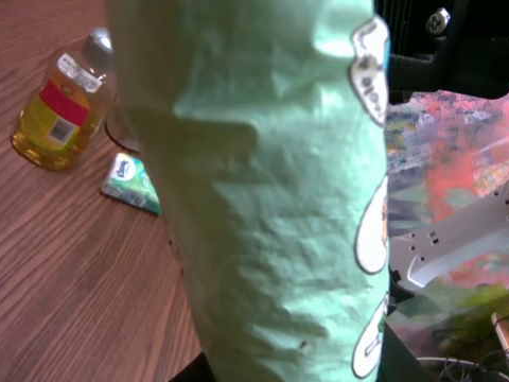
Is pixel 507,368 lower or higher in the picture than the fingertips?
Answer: Pixel 507,368 is lower in the picture.
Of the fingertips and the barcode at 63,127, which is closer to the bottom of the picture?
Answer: The fingertips are nearer the bottom of the picture than the barcode at 63,127.
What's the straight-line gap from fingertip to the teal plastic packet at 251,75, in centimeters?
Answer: The teal plastic packet at 251,75 sits 6.8 cm from the gripper's fingertips.
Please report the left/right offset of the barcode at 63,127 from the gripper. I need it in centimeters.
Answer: Laterally, the barcode at 63,127 lies away from the gripper tips by 23.0 cm left.
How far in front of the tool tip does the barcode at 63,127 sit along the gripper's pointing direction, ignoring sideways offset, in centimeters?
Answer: The approach depth from the fingertips to the barcode at 63,127 is about 25.0 cm.
